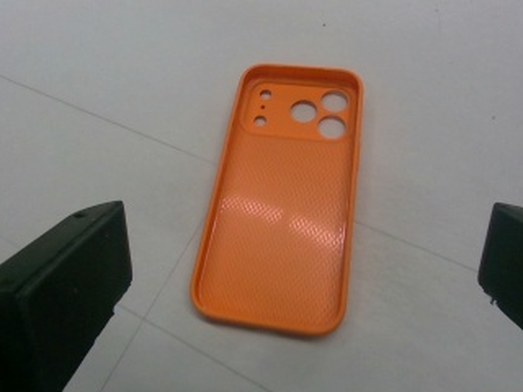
Teleop here, how wide is the case seen at (285, 221) so I can set the jaws?
=> That'd be about 7.8 centimeters.
